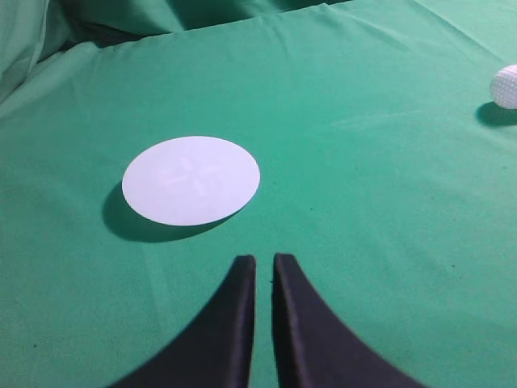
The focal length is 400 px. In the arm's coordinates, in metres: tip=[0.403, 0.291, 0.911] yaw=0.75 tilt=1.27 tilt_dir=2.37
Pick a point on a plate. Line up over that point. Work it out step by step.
Plate: at (191, 180)
Going straight down, the gripper lands: below the picture
Error right in the picture: about -0.077 m
Error up in the picture: about 0.195 m
Picture right, in the arm's axes = (cos(yaw), sin(yaw)) = (cos(0.75), sin(0.75)) = (0.732, 0.682)
Picture up, in the arm's axes = (-sin(yaw), cos(yaw)) = (-0.682, 0.732)
Move = error right * picture right + error up * picture up = -0.077 * (0.732, 0.682) + 0.195 * (-0.682, 0.732) = (-0.189, 0.090) m
Goal = tip + move = (0.403, 0.291) + (-0.189, 0.090) = (0.214, 0.381) m
Distance to move = sqrt((-0.189)^2 + 0.090^2) = 0.209 m
Lined up to begin with (within 0.02 m)? 0.209 >= 0.02, so no
